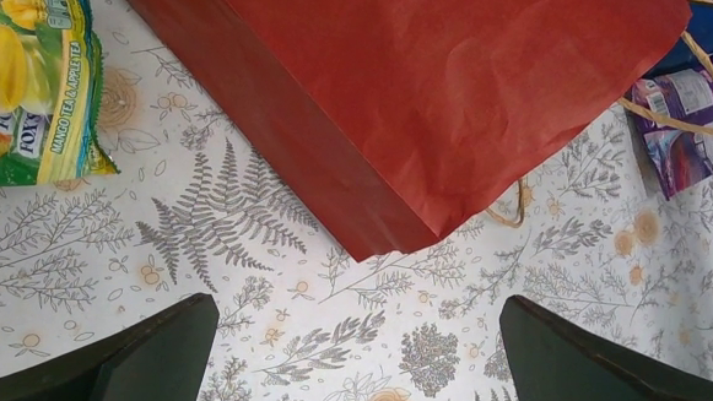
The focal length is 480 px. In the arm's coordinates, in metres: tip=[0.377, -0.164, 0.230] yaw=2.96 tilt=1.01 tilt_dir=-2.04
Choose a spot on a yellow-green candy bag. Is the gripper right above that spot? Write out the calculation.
Yellow-green candy bag: at (37, 48)
Spot straight below the gripper: (234, 286)
Gap right in the image ≈ -0.122 m
Gap up in the image ≈ 0.139 m
Image right, in the arm's axes = (cos(yaw), sin(yaw)) = (cos(2.96), sin(2.96)) = (-0.984, 0.181)
Image up, in the arm's axes = (-sin(yaw), cos(yaw)) = (-0.181, -0.984)
Move = gap right × image right + gap up × image up = -0.122 × (-0.984, 0.181) + 0.139 × (-0.181, -0.984) = (0.095, -0.159) m
Goal = tip + move = (0.377, -0.164) + (0.095, -0.159) = (0.472, -0.323) m
Distance to move = √(0.095² + (-0.159)²) = 0.185 m
Lined up (within 0.02 m)? 0.185 ≥ 0.02, so no
